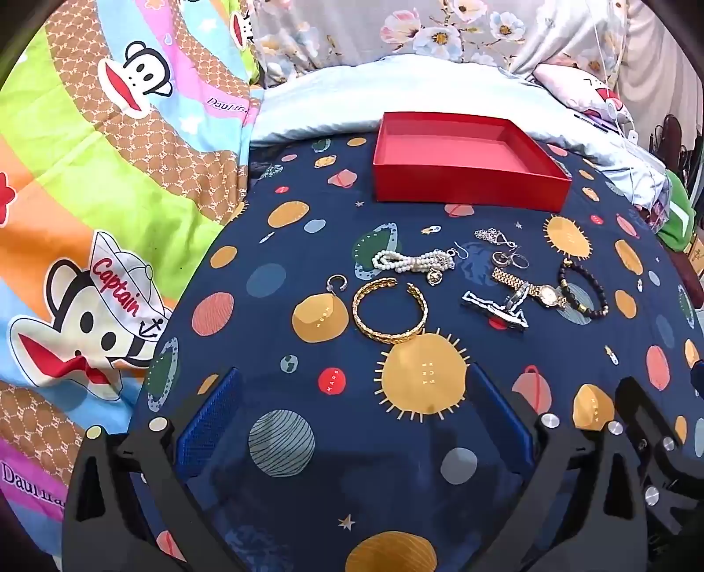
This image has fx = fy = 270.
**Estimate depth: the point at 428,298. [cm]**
Maybe 21.5 centimetres.

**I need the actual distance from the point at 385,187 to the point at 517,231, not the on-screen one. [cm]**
It's about 15.4 centimetres.

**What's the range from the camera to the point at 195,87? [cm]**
The depth is 43.2 centimetres.

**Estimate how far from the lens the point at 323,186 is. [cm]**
The depth is 34.8 centimetres.

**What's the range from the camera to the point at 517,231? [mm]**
About 249 millimetres.

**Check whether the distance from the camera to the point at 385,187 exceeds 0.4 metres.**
No.

